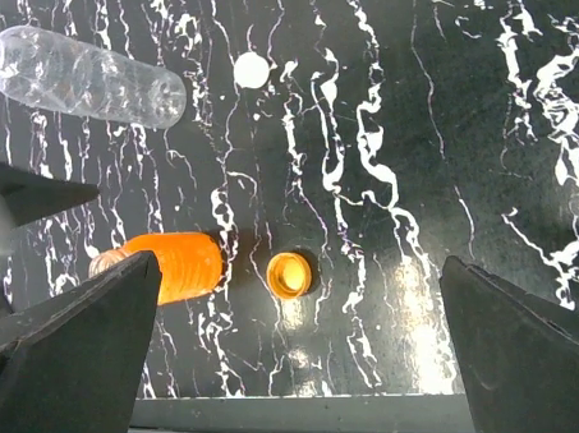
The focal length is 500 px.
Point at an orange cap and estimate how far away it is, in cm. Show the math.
Pixel: (289, 271)
Edges: (289, 253), (289, 298)
Size in pixels = 298 - 253 = 45 px
Real size ≈ 3.9 cm
Depth = focal length * real size / size in pixels = 500 * 3.9 / 45 = 43.3 cm
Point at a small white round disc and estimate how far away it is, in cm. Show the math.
Pixel: (252, 69)
Edges: (251, 53), (251, 88)
Size in pixels = 88 - 53 = 35 px
Real size ≈ 3.3 cm
Depth = focal length * real size / size in pixels = 500 * 3.3 / 35 = 47.1 cm
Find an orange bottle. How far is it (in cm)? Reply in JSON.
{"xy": [189, 261], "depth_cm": 45.3}
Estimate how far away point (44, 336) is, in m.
0.09
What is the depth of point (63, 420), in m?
0.09
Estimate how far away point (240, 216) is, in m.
0.48
